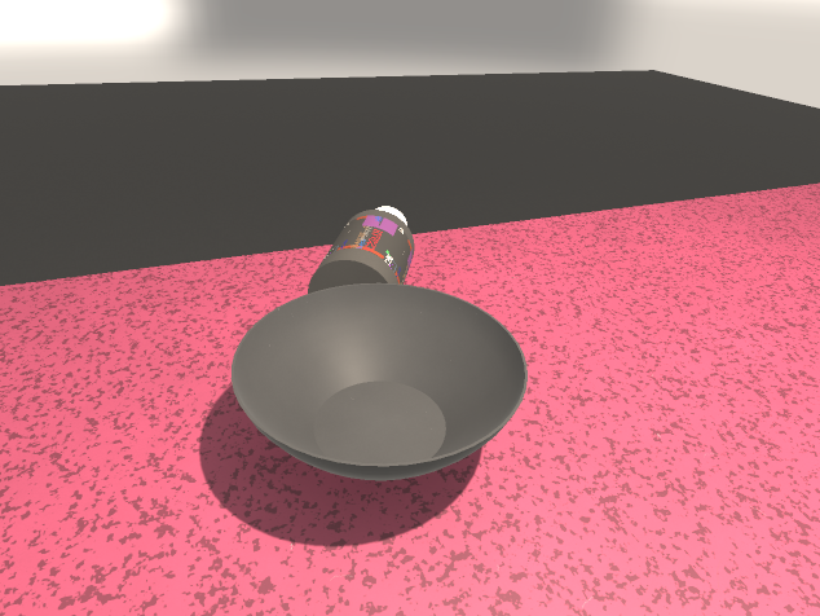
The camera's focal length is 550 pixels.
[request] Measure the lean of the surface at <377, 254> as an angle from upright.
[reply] about 63 deg
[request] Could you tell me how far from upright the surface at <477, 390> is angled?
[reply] about 41 deg
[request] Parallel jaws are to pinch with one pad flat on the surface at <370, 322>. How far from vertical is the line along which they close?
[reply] about 53 deg
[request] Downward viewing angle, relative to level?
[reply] about 32 deg
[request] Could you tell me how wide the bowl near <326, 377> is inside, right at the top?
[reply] about 121 mm
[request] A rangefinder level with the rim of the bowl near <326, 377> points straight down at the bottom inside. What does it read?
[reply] about 40 mm
